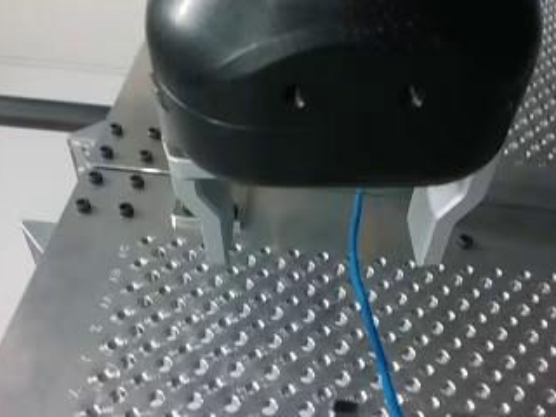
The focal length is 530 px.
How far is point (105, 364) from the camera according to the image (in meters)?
0.289

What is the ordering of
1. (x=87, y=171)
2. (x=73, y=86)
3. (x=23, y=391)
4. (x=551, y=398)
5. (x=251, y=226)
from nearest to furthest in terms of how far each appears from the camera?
(x=23, y=391) < (x=551, y=398) < (x=251, y=226) < (x=87, y=171) < (x=73, y=86)

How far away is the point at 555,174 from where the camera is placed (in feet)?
1.454

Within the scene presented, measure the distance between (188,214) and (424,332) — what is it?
175 millimetres

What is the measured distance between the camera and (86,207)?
36.8cm

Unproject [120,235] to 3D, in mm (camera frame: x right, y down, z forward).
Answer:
(-106, 18, 357)

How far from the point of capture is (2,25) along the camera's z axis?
1.656 m

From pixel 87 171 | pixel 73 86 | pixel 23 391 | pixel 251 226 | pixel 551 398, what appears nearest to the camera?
pixel 23 391

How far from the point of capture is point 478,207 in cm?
40.6

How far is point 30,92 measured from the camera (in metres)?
1.633

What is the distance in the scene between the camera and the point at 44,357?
0.290m

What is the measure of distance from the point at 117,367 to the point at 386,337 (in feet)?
0.514

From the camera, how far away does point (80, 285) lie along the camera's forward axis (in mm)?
325

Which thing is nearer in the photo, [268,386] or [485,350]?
[268,386]

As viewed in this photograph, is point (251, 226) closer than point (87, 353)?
No

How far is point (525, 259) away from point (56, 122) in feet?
1.379

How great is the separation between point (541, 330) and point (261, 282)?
0.585ft

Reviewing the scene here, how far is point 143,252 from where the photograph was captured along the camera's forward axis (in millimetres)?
348

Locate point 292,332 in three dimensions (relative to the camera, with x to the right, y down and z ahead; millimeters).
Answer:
(9, 74, 313)

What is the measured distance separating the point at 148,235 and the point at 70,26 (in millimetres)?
1506

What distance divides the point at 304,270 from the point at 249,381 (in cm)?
8.7

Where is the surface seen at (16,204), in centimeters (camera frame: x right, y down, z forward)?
(-65.4, -1.0, 133.8)

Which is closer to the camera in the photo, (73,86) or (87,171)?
(87,171)
